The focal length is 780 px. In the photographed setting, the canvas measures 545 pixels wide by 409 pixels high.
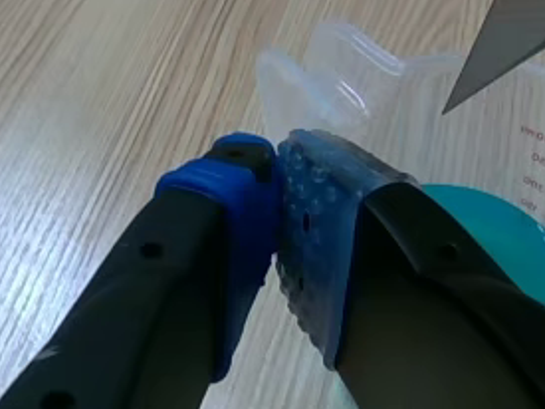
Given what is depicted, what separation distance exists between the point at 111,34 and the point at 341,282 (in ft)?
0.919

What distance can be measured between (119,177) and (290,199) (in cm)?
20.7

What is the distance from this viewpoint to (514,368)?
0.071 metres

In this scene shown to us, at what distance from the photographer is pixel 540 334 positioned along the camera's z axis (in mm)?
75

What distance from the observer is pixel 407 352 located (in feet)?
0.293

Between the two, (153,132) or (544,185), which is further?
(153,132)

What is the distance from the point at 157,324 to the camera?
0.077 meters

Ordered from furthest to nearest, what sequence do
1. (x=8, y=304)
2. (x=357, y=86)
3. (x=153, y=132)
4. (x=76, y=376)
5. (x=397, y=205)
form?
(x=153, y=132), (x=8, y=304), (x=357, y=86), (x=397, y=205), (x=76, y=376)

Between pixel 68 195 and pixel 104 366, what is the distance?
0.812 feet

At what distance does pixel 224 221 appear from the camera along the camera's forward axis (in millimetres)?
100

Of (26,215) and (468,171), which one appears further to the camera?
(26,215)

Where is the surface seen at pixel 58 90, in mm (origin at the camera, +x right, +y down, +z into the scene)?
(-95, -51, 337)

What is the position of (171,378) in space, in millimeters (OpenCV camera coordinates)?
(-11, 18, 82)

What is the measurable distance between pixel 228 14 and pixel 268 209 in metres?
0.261

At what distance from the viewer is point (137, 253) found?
0.289ft

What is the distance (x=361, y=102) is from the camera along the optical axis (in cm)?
23.6

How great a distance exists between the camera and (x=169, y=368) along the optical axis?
0.265 ft

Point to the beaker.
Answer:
(526, 219)
